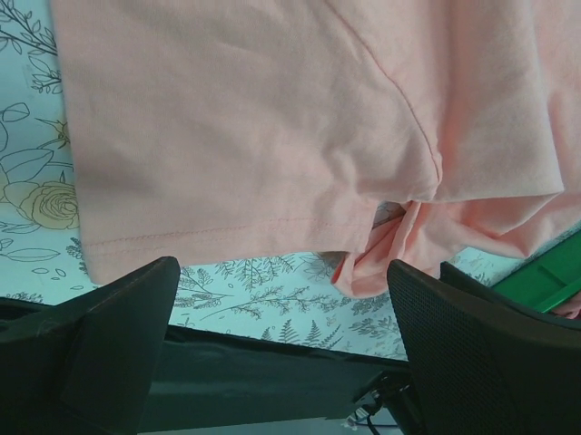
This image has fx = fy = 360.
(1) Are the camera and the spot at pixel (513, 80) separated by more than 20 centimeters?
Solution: No.
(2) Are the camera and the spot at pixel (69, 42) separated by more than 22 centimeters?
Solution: No.
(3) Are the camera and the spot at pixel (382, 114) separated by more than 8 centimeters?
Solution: Yes.
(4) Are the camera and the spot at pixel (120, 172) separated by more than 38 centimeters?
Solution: No.
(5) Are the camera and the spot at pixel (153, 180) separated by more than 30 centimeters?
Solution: No.
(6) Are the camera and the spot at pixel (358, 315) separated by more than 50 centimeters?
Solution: No.
